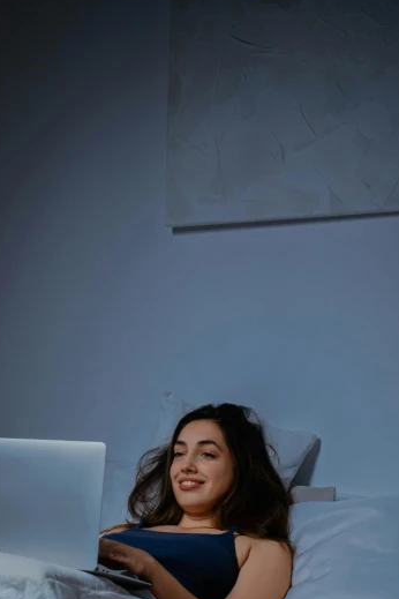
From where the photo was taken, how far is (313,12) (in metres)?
2.63

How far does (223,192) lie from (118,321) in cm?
49

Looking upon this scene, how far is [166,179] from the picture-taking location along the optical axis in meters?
2.82

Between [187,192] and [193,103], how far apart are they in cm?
25

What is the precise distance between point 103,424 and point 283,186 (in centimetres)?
85

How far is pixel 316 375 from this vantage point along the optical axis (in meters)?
2.56

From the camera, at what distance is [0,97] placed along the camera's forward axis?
3.22m

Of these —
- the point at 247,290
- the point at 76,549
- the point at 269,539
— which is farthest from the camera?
the point at 247,290

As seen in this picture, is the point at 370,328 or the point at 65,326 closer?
the point at 370,328

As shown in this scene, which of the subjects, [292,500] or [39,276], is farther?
[39,276]

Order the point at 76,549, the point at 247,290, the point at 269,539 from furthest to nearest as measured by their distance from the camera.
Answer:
the point at 247,290 → the point at 269,539 → the point at 76,549

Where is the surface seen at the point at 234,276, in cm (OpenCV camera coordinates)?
(9, -6, 271)

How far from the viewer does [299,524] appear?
7.24ft

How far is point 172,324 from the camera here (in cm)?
280

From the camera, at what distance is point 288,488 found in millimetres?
2416

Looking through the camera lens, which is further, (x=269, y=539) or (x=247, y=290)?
(x=247, y=290)

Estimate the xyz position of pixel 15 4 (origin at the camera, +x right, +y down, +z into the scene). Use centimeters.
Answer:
(-58, -93, 322)

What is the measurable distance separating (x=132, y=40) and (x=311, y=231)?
33.0 inches

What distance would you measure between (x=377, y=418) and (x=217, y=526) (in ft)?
1.62

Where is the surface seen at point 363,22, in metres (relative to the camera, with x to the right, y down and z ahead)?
(0.41, -0.69, 2.56)

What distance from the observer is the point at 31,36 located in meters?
3.17

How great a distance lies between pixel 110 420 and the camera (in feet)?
9.41

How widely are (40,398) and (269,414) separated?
0.77m
